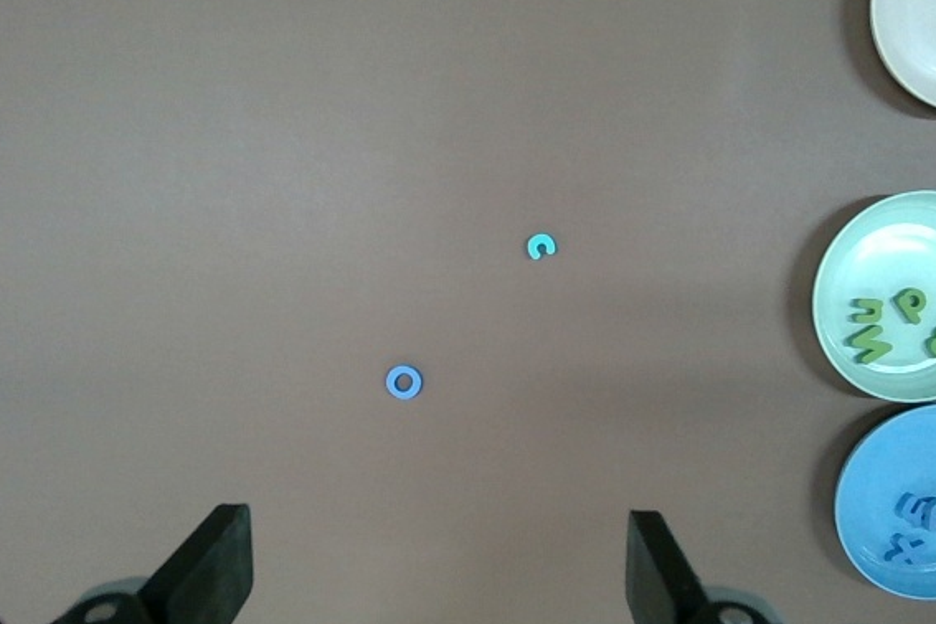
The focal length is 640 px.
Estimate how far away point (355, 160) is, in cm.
59.7
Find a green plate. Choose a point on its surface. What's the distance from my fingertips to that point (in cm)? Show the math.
Where the fingertips would meet: pixel (440, 541), depth ≈ 16.4 cm
Green plate: pixel (921, 258), depth ≈ 60.6 cm
Ahead = object depth - fingertip depth = 60.6 - 16.4 = 44.2 cm
Right of the fingertips ≈ 43.2 cm
Down from the fingertips ≈ -10.1 cm
Total distance = √(ahead² + right² + down²) = √(44.2² + 43.2² + (-10.1)²) = 62.6 cm
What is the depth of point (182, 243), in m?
0.60
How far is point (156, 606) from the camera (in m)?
0.12
